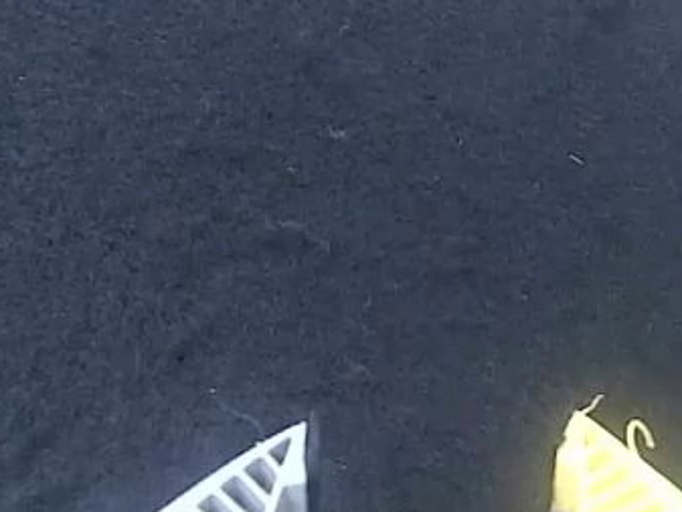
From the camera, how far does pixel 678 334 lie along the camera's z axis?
22.7 centimetres

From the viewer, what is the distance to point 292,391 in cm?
20.3

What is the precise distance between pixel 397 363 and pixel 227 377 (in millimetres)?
39

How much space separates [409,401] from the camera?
0.206 m

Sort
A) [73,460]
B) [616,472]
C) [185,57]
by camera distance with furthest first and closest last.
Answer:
[185,57], [73,460], [616,472]

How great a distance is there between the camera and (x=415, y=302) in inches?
8.70

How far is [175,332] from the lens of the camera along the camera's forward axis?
208mm

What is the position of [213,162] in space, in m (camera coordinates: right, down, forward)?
(-0.032, -0.023, 0.236)

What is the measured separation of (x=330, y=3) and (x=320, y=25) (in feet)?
0.033

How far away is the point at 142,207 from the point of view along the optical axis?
22.5 centimetres

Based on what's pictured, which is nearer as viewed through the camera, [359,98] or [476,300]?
[476,300]

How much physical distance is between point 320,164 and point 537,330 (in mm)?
70

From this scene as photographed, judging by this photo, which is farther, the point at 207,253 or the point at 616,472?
the point at 207,253

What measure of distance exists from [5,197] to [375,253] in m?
0.086

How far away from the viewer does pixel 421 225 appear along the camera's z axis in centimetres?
23.5

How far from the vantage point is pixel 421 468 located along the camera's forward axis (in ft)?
0.648

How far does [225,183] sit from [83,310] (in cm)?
4.8

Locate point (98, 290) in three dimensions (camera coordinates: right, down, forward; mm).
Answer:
(-54, 8, 211)

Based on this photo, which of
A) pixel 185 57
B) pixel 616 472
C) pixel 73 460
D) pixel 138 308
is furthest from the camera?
pixel 185 57

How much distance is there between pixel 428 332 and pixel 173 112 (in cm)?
8.7

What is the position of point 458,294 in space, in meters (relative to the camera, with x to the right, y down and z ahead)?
(0.029, 0.009, 0.224)

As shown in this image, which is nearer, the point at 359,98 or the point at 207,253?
the point at 207,253

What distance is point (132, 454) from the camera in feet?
0.624
